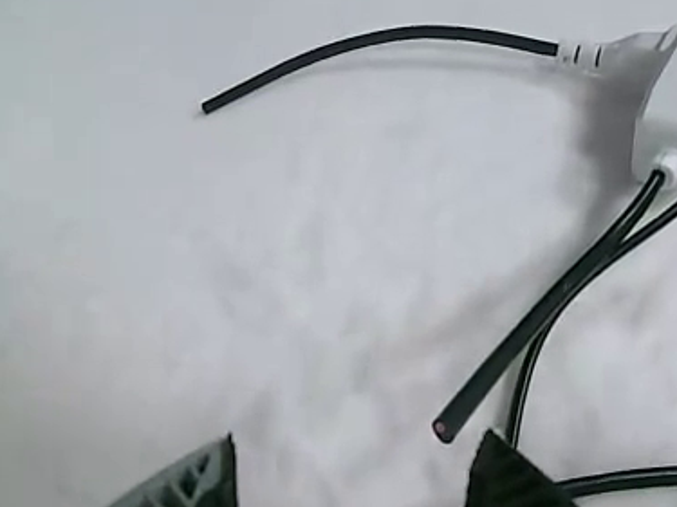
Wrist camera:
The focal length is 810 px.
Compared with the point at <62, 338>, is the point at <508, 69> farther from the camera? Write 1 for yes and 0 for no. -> 1
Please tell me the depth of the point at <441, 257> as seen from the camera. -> about 248 mm
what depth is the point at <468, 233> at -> about 253 mm
